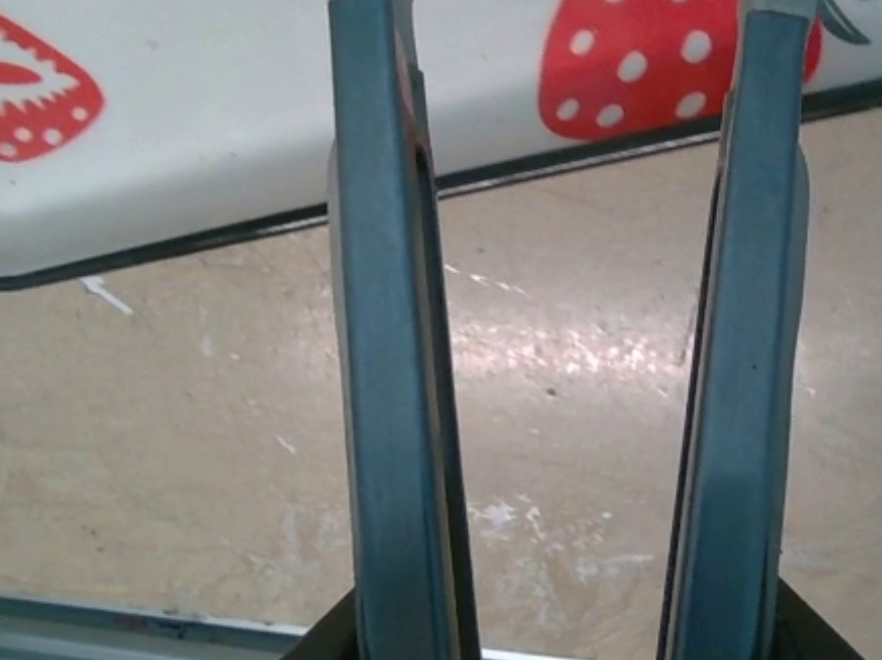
Prompt: If you push the strawberry tray at column 124, row 93 toward the centre of the photo, on which side of it are you, left or right? Format: JSON
Response: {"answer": "left"}

Prompt: Someone directly behind the camera, looking where it looks, wants to face the printed strawberry at column 13, row 93. Should they turn right or left? Format: JSON
Response: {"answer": "left"}

Prompt: If an object at the centre and the strawberry tray at column 124, row 93 were listed from right to left, would the strawberry tray at column 124, row 93 be listed after or before the centre object? Format: JSON
Response: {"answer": "after"}

